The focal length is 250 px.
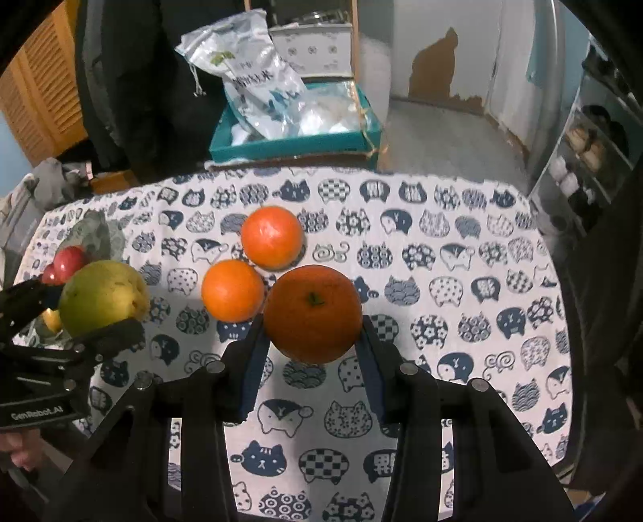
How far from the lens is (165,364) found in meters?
0.218

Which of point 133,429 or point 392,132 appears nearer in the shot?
point 133,429

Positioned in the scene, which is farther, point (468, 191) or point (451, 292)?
point (468, 191)

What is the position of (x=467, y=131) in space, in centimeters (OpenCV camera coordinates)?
(90.7, -74.1, 107.9)

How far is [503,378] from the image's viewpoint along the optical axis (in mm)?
176

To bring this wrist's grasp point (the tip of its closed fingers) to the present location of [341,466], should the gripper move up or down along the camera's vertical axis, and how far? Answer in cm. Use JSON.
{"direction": "down", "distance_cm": 13.5}

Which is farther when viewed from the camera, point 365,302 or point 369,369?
point 365,302

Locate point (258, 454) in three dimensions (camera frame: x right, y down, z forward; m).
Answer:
(-0.045, 0.167, 0.161)

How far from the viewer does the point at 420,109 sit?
1214mm

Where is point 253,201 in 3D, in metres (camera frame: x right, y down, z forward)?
(-0.076, -0.077, 0.318)

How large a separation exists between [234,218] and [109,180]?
884 mm

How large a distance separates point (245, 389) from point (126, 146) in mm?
713

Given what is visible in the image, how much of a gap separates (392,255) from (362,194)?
0.089 metres

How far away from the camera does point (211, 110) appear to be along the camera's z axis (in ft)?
1.698

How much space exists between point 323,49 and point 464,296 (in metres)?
0.672

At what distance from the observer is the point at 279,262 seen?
25.0 cm

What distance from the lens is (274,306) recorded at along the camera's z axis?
0.100 metres

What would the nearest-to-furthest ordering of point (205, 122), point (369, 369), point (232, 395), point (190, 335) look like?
point (232, 395) < point (369, 369) < point (190, 335) < point (205, 122)

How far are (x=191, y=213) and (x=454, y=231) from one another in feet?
1.175

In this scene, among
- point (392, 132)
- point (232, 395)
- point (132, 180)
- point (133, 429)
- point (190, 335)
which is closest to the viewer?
point (133, 429)

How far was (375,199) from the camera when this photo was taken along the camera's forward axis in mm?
299

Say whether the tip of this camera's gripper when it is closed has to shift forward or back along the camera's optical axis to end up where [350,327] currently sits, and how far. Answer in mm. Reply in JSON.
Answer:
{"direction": "back", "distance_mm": 34}

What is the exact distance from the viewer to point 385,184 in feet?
0.988

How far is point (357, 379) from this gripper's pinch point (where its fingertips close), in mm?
115

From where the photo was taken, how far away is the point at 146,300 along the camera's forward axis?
0.446ft

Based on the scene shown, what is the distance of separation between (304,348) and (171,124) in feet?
2.411

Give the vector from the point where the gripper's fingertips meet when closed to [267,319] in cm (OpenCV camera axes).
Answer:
(-2.0, -1.1, -2.7)
